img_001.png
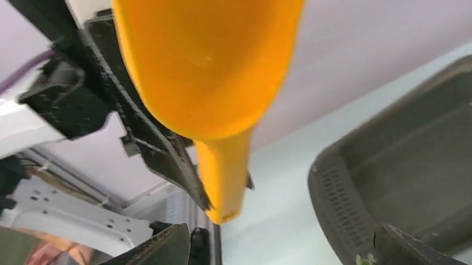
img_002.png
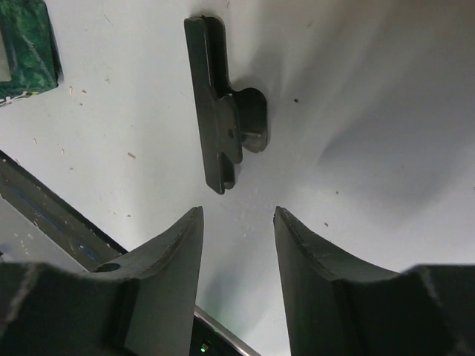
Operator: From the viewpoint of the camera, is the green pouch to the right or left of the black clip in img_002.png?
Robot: left
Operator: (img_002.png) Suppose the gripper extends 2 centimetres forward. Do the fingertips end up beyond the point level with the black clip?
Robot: no
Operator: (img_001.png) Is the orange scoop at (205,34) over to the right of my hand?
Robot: no
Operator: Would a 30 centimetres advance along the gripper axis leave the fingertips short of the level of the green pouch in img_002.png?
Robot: no
